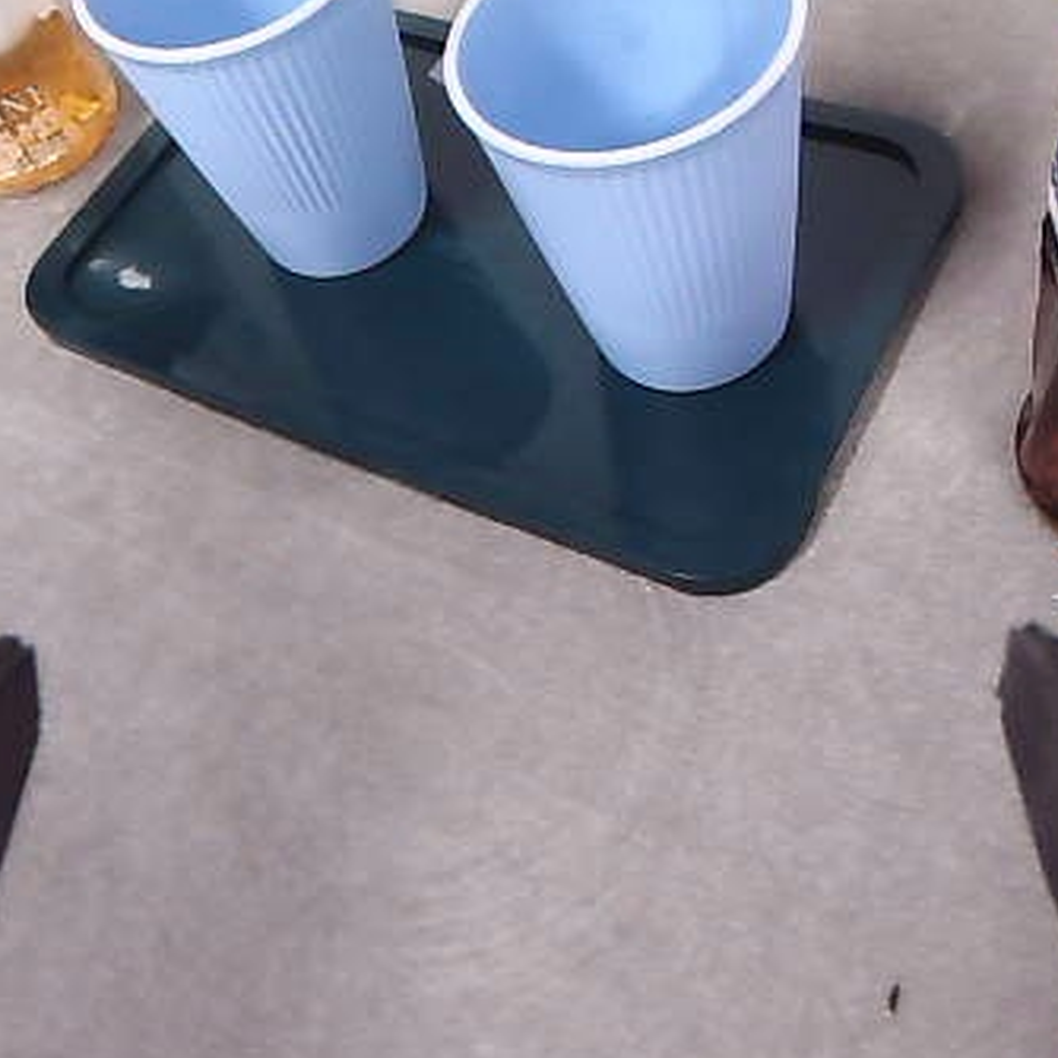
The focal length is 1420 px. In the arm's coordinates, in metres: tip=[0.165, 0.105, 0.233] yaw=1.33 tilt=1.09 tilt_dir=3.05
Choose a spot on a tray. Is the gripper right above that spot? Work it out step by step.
Tray: pixel (441, 369)
Going straight down, the gripper lands: below the picture
Error right in the picture ≈ -0.081 m
Error up in the picture ≈ 0.206 m
Picture right, in the arm's axes = (cos(yaw), sin(yaw)) = (cos(1.33), sin(1.33)) = (0.238, 0.971)
Picture up, in the arm's axes = (-sin(yaw), cos(yaw)) = (-0.971, 0.238)
Move = error right * picture right + error up * picture up = -0.081 * (0.238, 0.971) + 0.206 * (-0.971, 0.238) = (-0.219, -0.030) m
Target = tip + move = (0.165, 0.105) + (-0.219, -0.030) = (-0.054, 0.075) m
Distance to move = sqrt((-0.219)^2 + (-0.030)^2) = 0.221 m
Lined up (within 0.02 m)? 0.221 >= 0.02, so no
